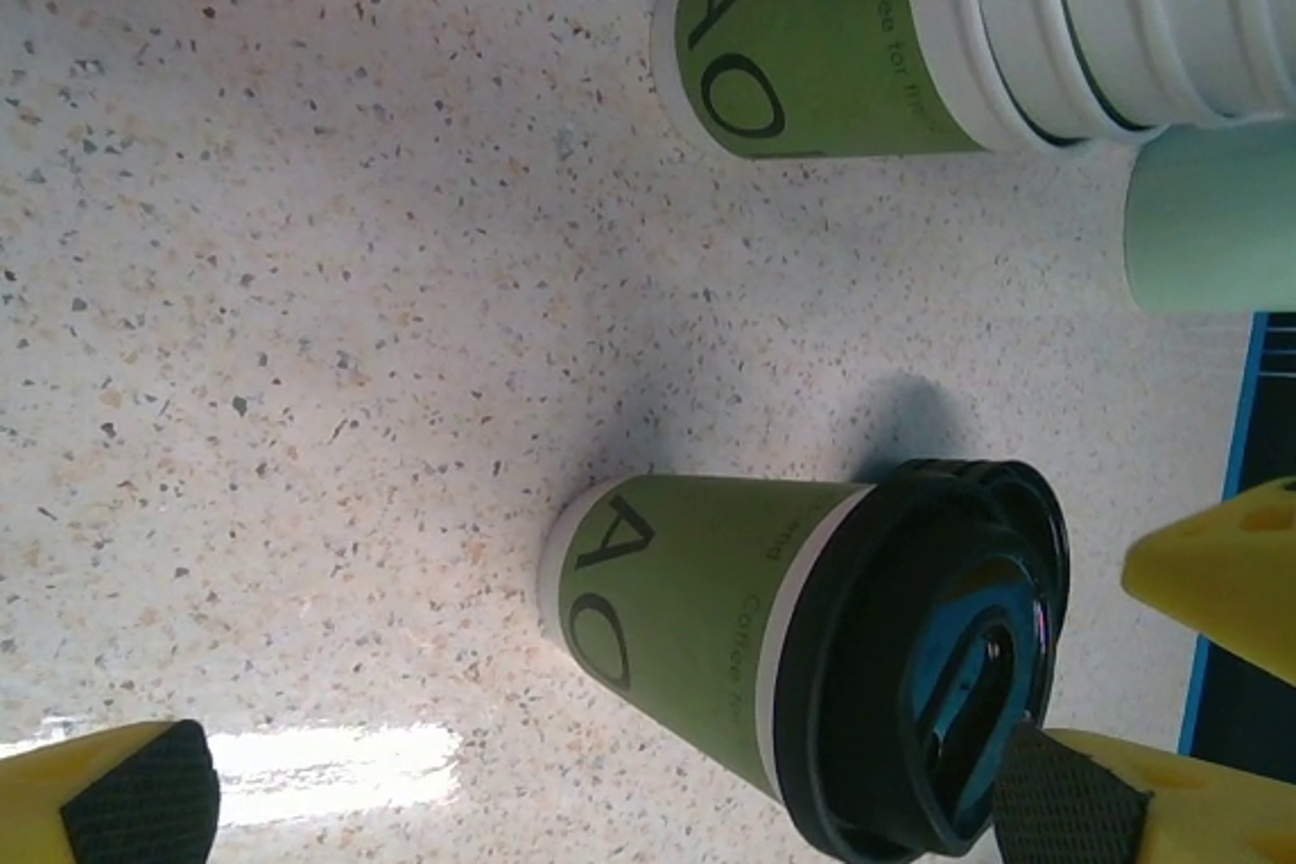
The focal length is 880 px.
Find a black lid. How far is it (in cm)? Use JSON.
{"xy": [880, 752], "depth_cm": 16.7}
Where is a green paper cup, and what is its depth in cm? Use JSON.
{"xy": [822, 35], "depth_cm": 21.5}
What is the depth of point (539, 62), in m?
0.244
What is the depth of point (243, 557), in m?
0.207
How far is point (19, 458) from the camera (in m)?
0.177
